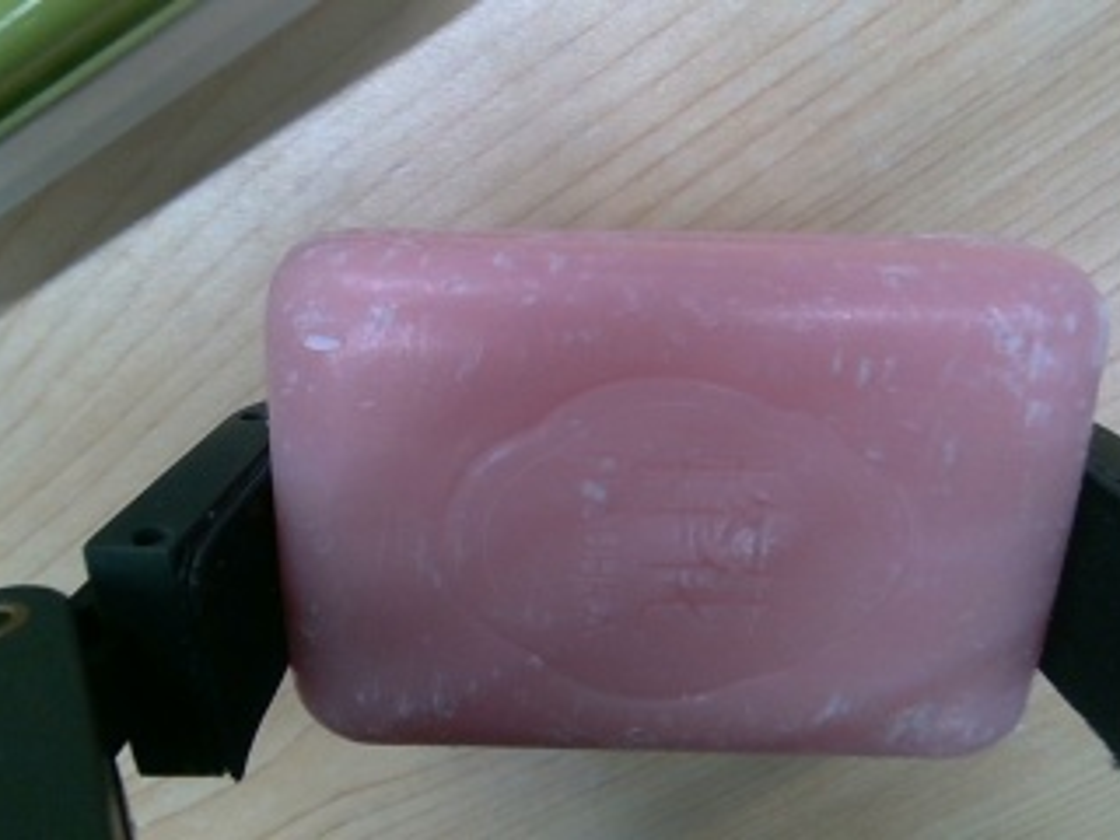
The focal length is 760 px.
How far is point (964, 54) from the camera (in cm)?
10.5
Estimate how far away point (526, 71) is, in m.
0.11
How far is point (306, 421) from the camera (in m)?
0.07
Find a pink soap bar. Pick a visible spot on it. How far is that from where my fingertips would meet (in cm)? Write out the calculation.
Where the fingertips would meet: at (632, 463), depth ~ 11.2 cm
Pink soap bar: at (680, 463), depth ~ 6.5 cm
Forward = object depth - fingertip depth = 6.5 - 11.2 = -4.7 cm
Right of the fingertips ~ 0.0 cm
Down from the fingertips ~ -0.3 cm
Total distance = sqrt(forward**2 + right**2 + down**2) = sqrt((-4.7)**2 + 0.0**2 + (-0.3)**2) = 4.7 cm
